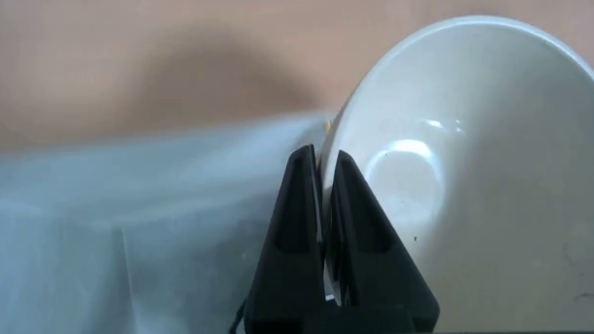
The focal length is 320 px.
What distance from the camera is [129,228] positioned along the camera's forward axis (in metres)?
0.898

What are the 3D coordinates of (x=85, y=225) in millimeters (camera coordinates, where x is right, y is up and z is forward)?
(-476, -132, 706)

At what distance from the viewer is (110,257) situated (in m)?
0.793

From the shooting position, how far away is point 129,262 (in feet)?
2.906

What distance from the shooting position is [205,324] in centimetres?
91.6

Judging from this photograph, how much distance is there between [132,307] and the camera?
870 mm

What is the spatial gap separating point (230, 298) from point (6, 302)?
1.911ft

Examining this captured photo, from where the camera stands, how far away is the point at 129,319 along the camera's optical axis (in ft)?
2.764

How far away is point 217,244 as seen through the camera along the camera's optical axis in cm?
96.1

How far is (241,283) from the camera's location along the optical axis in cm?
96.1

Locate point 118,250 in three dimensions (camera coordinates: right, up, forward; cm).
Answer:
(-48.5, -22.6, 85.3)

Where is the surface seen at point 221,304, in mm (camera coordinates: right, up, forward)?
(-225, -411, 937)

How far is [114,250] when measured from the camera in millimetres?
822
